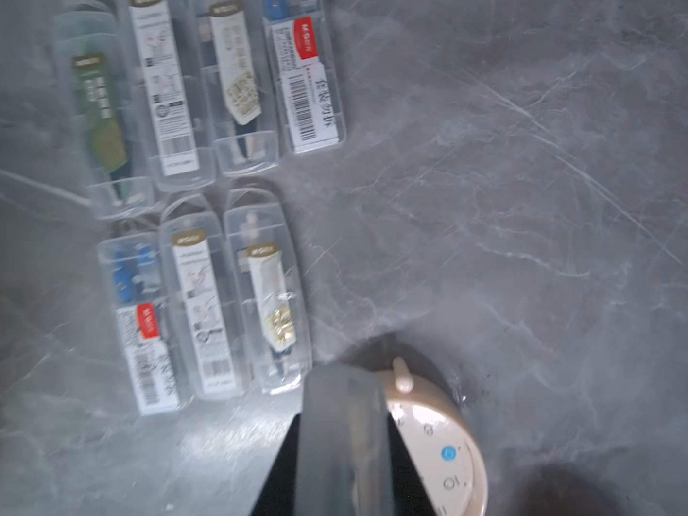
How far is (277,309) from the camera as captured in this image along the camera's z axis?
232mm

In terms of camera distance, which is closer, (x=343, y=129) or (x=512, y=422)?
(x=343, y=129)

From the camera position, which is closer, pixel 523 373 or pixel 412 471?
pixel 412 471

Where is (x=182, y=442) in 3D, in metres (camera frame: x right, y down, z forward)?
(-0.131, 0.139, 0.264)

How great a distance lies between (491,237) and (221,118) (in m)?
0.206

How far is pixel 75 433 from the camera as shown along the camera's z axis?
261mm

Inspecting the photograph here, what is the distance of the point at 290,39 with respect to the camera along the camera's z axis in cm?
21.1

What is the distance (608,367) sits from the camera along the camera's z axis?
0.831ft

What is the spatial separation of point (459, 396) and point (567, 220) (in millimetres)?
144

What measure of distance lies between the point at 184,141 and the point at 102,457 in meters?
0.248

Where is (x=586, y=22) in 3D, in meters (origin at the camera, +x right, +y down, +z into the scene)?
(0.164, -0.150, 0.223)

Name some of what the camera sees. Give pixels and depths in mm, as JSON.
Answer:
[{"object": "seven sets", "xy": [204, 301], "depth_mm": 231}]

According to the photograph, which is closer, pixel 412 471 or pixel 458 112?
pixel 412 471

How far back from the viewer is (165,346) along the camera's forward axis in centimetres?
23.5

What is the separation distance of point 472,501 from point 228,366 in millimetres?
190

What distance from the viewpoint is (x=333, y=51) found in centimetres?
22.6

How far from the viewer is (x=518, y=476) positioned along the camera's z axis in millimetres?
263

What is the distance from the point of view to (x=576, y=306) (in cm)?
24.8
